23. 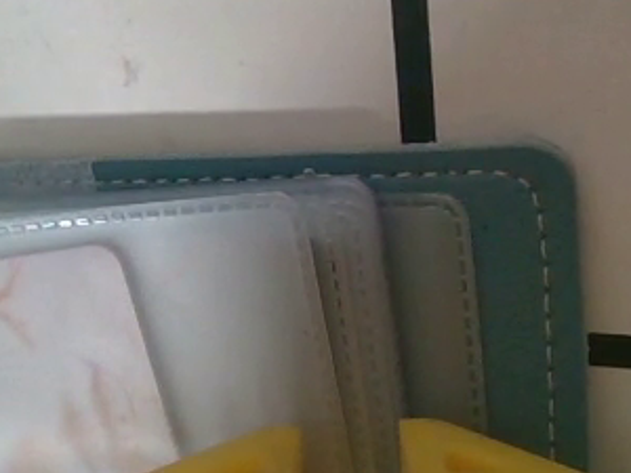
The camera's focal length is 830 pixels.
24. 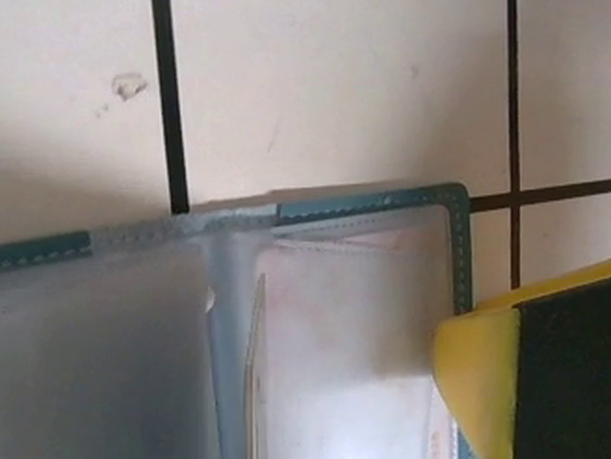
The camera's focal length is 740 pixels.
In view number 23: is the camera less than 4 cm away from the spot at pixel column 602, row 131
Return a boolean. false
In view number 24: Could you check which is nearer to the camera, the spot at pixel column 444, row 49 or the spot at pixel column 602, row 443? the spot at pixel column 602, row 443
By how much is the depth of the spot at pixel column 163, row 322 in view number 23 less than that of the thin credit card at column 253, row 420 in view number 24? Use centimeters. 4.7 cm
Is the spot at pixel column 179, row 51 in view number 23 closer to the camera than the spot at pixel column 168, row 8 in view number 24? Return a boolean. true
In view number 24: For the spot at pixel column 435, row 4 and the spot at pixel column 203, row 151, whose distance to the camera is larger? the spot at pixel column 435, row 4
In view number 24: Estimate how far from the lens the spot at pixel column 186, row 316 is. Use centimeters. around 14.0 cm
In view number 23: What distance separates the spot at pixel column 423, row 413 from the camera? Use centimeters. around 9.8 cm
